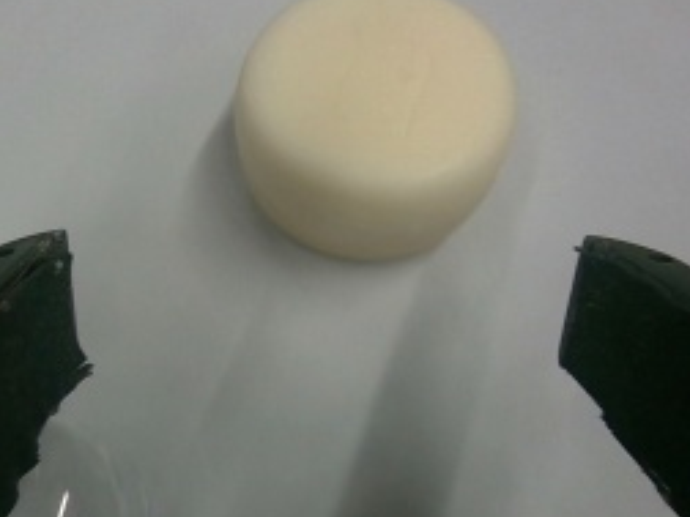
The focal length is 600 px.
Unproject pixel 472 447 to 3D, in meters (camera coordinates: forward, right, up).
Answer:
(0.139, 0.028, -0.042)

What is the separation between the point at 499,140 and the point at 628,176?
0.191 ft

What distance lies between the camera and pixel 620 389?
0.086m

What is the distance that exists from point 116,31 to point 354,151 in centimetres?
10.5

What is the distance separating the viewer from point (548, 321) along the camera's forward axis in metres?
0.153

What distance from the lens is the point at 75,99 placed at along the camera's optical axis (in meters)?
0.167

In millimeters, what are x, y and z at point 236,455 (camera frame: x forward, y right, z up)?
(132, -25, -44)

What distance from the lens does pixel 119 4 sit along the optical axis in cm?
18.4

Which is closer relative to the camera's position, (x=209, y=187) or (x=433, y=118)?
(x=433, y=118)

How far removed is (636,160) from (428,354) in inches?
3.26

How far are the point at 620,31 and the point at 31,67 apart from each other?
18.2cm

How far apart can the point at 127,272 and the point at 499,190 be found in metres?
0.101

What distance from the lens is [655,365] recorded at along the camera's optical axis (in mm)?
81

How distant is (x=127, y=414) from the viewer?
0.133m

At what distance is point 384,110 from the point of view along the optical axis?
129 millimetres

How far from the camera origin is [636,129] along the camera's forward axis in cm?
17.9

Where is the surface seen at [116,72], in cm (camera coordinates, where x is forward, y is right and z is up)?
(17.2, -7.0, 5.7)

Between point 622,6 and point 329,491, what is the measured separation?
0.173 m

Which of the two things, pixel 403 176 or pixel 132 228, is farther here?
pixel 132 228

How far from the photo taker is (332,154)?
124 millimetres
